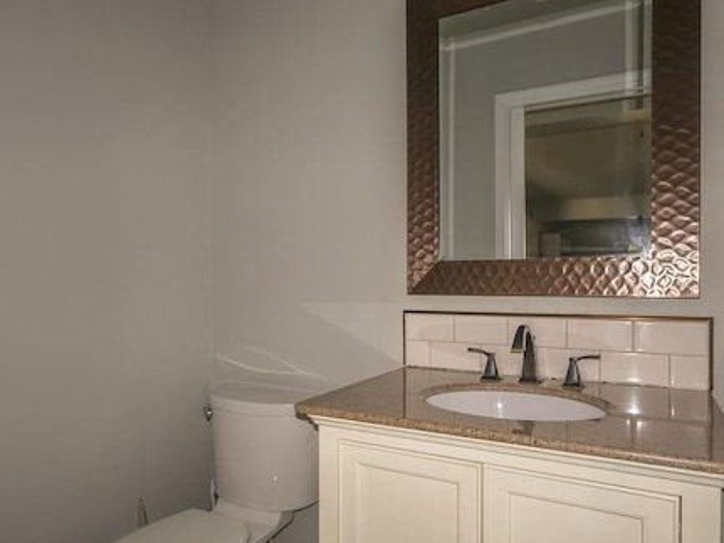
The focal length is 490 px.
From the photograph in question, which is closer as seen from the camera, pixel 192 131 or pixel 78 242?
pixel 78 242

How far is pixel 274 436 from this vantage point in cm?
149

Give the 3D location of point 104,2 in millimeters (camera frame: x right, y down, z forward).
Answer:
(-802, -840, 1633)

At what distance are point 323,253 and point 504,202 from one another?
630mm

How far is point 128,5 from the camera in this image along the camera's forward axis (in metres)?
1.70

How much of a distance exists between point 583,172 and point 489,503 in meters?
0.86

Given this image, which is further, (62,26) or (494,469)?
(62,26)

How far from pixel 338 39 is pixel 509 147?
0.71 metres

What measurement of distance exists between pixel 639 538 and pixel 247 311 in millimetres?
1440

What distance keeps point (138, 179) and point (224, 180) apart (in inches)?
12.4

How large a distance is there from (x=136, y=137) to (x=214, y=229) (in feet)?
1.37

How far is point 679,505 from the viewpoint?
2.41ft

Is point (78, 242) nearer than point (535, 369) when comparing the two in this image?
No

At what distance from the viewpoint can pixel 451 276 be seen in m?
1.44

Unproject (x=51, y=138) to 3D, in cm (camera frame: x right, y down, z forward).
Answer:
(-89, -38, 149)

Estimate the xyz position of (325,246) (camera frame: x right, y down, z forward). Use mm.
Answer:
(-122, -83, 1694)

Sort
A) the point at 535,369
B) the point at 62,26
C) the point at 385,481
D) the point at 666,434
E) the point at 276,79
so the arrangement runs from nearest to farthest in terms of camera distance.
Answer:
1. the point at 666,434
2. the point at 385,481
3. the point at 535,369
4. the point at 62,26
5. the point at 276,79

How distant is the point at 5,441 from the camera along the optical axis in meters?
1.38

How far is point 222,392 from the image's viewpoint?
5.37 feet

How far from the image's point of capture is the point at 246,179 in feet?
6.16

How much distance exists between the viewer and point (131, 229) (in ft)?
5.54

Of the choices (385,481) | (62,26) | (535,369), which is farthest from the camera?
(62,26)

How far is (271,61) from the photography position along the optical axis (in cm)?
183
